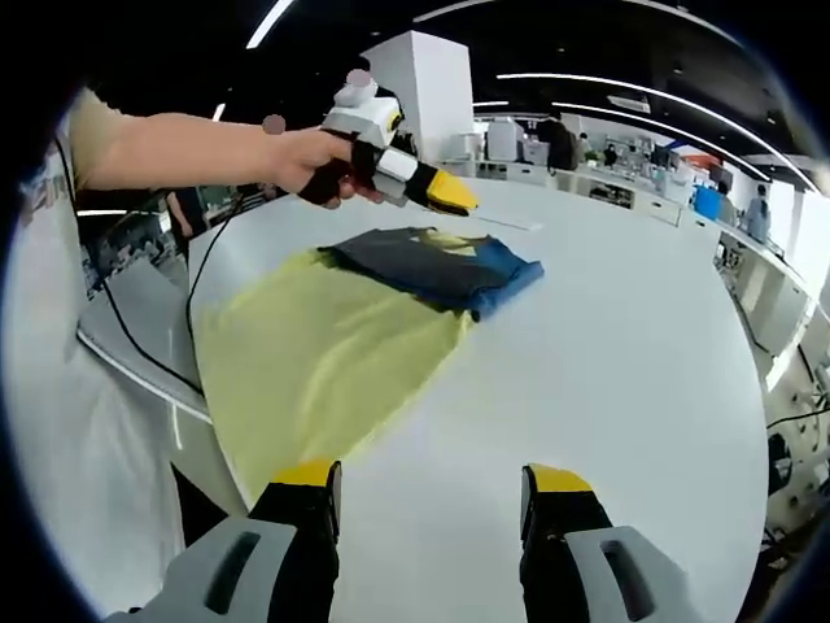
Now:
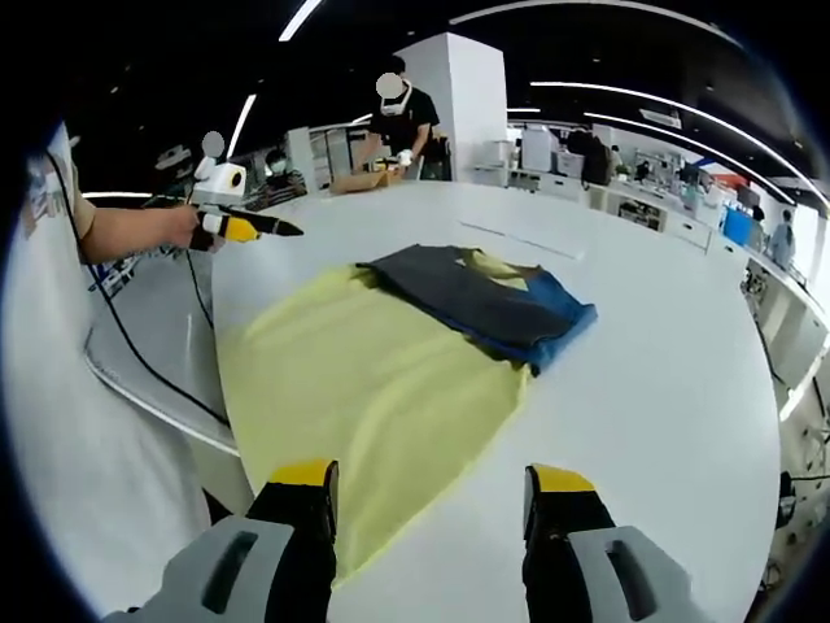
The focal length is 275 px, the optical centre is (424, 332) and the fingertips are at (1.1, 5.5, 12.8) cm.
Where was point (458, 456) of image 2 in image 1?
[399, 391]
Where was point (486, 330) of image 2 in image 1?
[432, 288]
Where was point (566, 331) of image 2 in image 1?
[506, 283]
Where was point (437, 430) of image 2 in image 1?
[382, 371]
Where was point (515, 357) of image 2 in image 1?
[457, 306]
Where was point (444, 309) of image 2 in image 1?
[395, 276]
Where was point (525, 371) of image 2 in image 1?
[466, 317]
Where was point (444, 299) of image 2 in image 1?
[396, 268]
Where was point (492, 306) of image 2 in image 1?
[439, 270]
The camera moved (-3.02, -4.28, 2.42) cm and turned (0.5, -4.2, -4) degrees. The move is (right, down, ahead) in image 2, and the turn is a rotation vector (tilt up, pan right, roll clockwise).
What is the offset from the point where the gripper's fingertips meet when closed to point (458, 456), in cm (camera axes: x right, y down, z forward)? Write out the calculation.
In image 1: (399, 391)
Lens distortion: too large to triangulate
Estimated depth ≈ 18.2 cm
Right of the camera ≈ 2.4 cm
Down from the camera ≈ 8.8 cm
Offset = (right, down, depth) - fingertips = (2.4, 8.8, 18.2) - (1.1, 5.5, 12.8) = (1.3, 3.3, 5.4) cm
Between the fingers? no
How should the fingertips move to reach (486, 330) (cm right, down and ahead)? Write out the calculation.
In image 1: (432, 288)
Lens distortion: small
With the camera's turn undone = (432, 288) rotated by (-0.5, 4.2, 4) degrees = (455, 292)
Disparity in y = 292 - 330 = -38 px
Pixels from centre = 292 - 332 = -40 px
Depth = (focal length · move down - pixels from centre · move ahead) / disparity = (275 · (-4.28) - (-40) · 2.42) / (-38) = (-1177 - (-96.8)) / (-38) = -1080.2 / (-38) = 28.4 cm
Right of the camera ≈ 6.6 cm
Down from the camera ≈ -0.3 cm
Offset = (right, down, depth) - fingertips = (6.6, -0.3, 28.4) - (1.1, 5.5, 12.8) = (5.5, -5.8, 15.6) cm
Between the fingers? no
